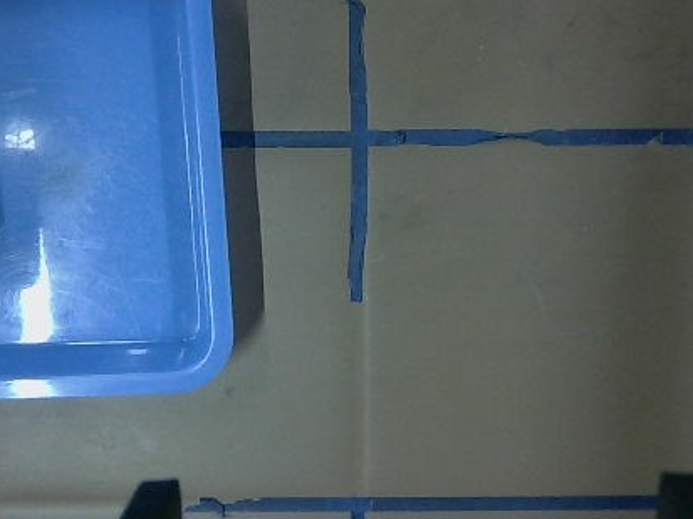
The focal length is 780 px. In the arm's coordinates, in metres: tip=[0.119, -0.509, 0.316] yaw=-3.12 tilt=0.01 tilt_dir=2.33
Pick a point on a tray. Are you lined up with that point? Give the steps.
Tray: pixel (39, 68)
Where the gripper would land: (376, 246)
Offset right in the picture ≈ -0.195 m
Offset up in the picture ≈ 0.113 m
Picture right, in the arm's axes = (cos(yaw), sin(yaw)) = (cos(-3.12), sin(-3.12)) = (-1.000, -0.022)
Picture up, in the arm's axes = (-sin(yaw), cos(yaw)) = (0.022, -1.000)
Move = offset right · picture right + offset up · picture up = -0.195 · (-1.000, -0.022) + 0.113 · (0.022, -1.000) = (0.197, -0.109) m
New position = tip + move = (0.119, -0.509) + (0.197, -0.109) = (0.316, -0.618) m
Length of the move = √(0.197² + (-0.109)²) = 0.225 m
Lined up (within 0.02 m)? 0.225 ≥ 0.02, so no
